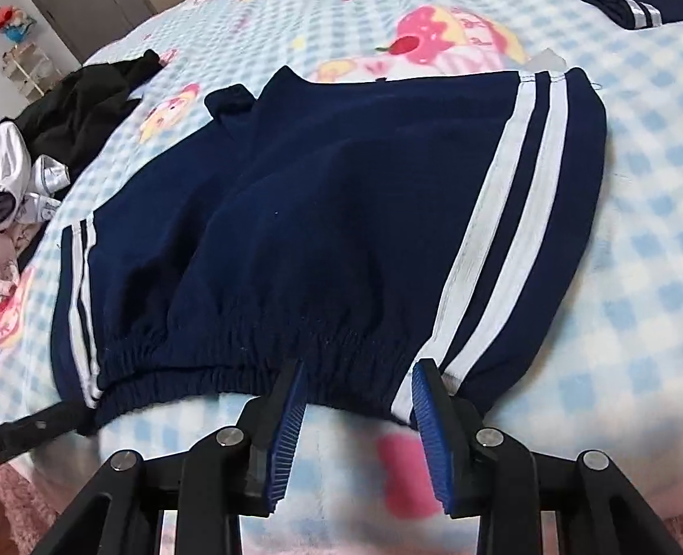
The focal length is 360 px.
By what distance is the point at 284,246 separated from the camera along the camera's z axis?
15.6 centimetres

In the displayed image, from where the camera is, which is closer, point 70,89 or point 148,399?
point 148,399

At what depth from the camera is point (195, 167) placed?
0.258m

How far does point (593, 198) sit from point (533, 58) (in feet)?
0.508

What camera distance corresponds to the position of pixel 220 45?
0.487 meters

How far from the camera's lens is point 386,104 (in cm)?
21.0

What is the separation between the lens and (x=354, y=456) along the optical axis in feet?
0.420

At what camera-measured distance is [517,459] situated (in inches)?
2.57

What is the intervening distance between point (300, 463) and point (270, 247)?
9.4cm

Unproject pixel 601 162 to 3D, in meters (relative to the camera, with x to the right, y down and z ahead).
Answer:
(0.123, -0.055, 0.133)

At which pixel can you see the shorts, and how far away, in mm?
(335, 222), 149 mm

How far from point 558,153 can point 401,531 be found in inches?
6.81

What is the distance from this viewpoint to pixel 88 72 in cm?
39.4

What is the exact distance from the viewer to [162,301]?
0.197m

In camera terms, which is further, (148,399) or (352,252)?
(148,399)

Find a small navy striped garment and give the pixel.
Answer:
(659,4)

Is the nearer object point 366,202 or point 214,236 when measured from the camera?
point 366,202

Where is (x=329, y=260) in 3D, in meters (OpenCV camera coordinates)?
(-0.005, -0.007, 0.148)

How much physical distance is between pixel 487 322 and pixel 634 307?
67 mm
